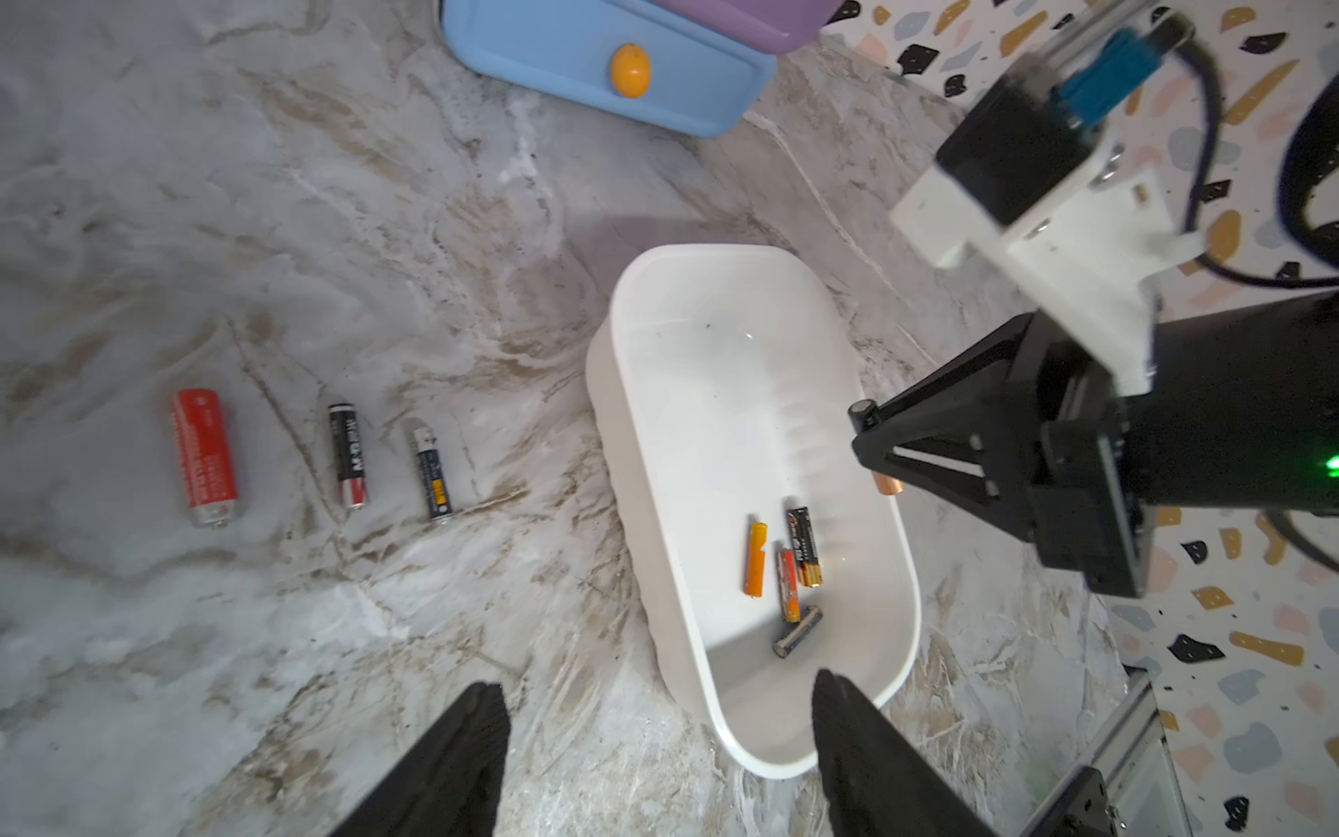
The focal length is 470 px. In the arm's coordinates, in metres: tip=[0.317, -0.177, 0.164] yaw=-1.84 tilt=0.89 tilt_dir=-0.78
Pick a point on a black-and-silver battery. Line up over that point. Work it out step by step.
Black-and-silver battery: at (346, 437)
Where the gripper would land: (492, 632)
Offset right in the image ≈ -0.070 m
Offset up in the image ≈ 0.077 m
Image right, in the arm's axes = (cos(yaw), sin(yaw)) = (cos(-1.84), sin(-1.84)) = (-0.266, -0.964)
Image up, in the arm's axes = (-sin(yaw), cos(yaw)) = (0.964, -0.266)
Move = offset right × image right + offset up × image up = -0.070 × (-0.266, -0.964) + 0.077 × (0.964, -0.266) = (0.093, 0.047) m
Goal = tip + move = (0.317, -0.177) + (0.093, 0.047) = (0.410, -0.130) m
Length of the move = √(0.093² + 0.047²) = 0.104 m
Lined up to begin with (within 0.02 m)? 0.104 ≥ 0.02, so no
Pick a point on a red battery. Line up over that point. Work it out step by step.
Red battery: at (197, 411)
Where the gripper would land: (492, 632)
Offset right in the image ≈ -0.117 m
Offset up in the image ≈ 0.079 m
Image right, in the arm's axes = (cos(yaw), sin(yaw)) = (cos(-1.84), sin(-1.84)) = (-0.266, -0.964)
Image up, in the arm's axes = (-sin(yaw), cos(yaw)) = (0.964, -0.266)
Move = offset right × image right + offset up × image up = -0.117 × (-0.266, -0.964) + 0.079 × (0.964, -0.266) = (0.107, 0.092) m
Goal = tip + move = (0.317, -0.177) + (0.107, 0.092) = (0.424, -0.085) m
Length of the move = √(0.107² + 0.092²) = 0.141 m
Lined up to begin with (within 0.02 m)? 0.141 ≥ 0.02, so no
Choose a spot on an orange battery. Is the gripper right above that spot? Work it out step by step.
Orange battery: at (755, 573)
Where the gripper would land: (492, 632)
Offset right in the image ≈ 0.154 m
Offset up in the image ≈ 0.026 m
Image right, in the arm's axes = (cos(yaw), sin(yaw)) = (cos(-1.84), sin(-1.84)) = (-0.266, -0.964)
Image up, in the arm's axes = (-sin(yaw), cos(yaw)) = (0.964, -0.266)
Move = offset right × image right + offset up × image up = 0.154 × (-0.266, -0.964) + 0.026 × (0.964, -0.266) = (-0.016, -0.155) m
Goal = tip + move = (0.317, -0.177) + (-0.016, -0.155) = (0.301, -0.332) m
Length of the move = √((-0.016)² + (-0.155)²) = 0.156 m
Lined up (within 0.02 m)? 0.156 ≥ 0.02, so no
